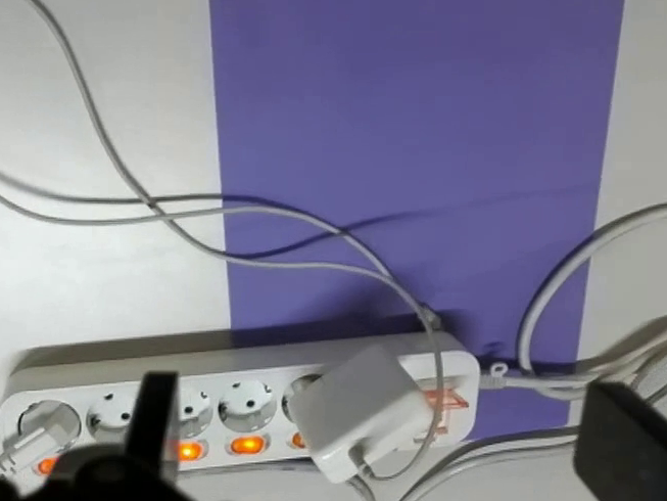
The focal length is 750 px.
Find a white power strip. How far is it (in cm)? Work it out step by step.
Location: (241, 381)
Edge pixels: (234, 348), (244, 465)
Span in the image = sqrt((244 - 234)**2 + (465 - 348)**2) = 117 px
Physical span ~ 8.0 cm
Distance from the camera = focal length * physical span / span in the image = 750 * 8.0 / 117 = 51.3 cm
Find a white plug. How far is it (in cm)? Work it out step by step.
Location: (364, 412)
Edge pixels: (306, 447), (414, 383)
Span in the image = sqrt((414 - 306)**2 + (447 - 383)**2) = 126 px
Physical span ~ 7.1 cm
Distance from the camera = focal length * physical span / span in the image = 750 * 7.1 / 126 = 42.3 cm
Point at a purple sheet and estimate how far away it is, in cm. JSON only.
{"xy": [414, 90], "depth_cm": 47.1}
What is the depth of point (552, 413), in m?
0.579
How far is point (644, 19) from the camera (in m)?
0.479
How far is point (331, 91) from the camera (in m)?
0.464
